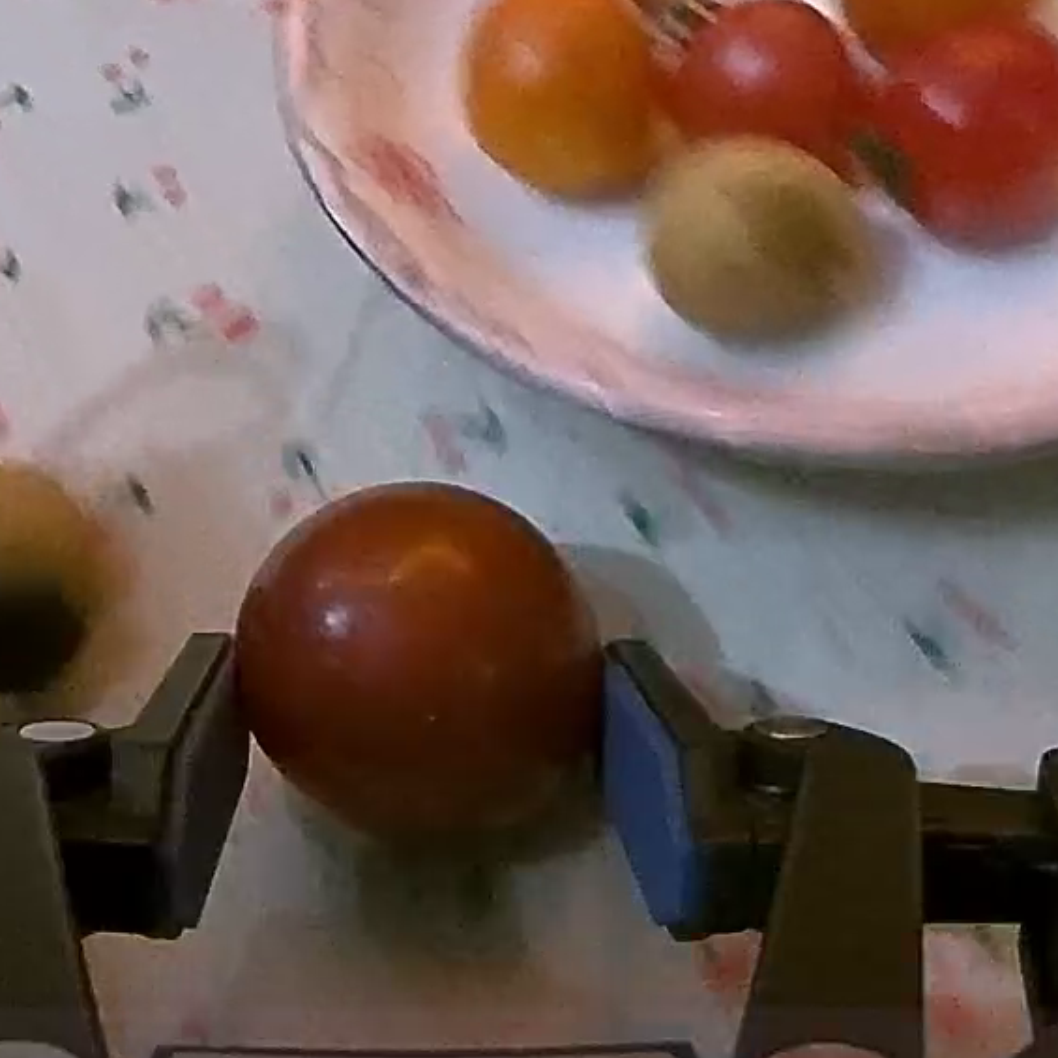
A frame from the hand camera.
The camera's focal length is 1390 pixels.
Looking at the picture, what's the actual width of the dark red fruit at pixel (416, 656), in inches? Around 1.4 in.
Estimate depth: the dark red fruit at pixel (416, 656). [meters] Around 0.127 m.
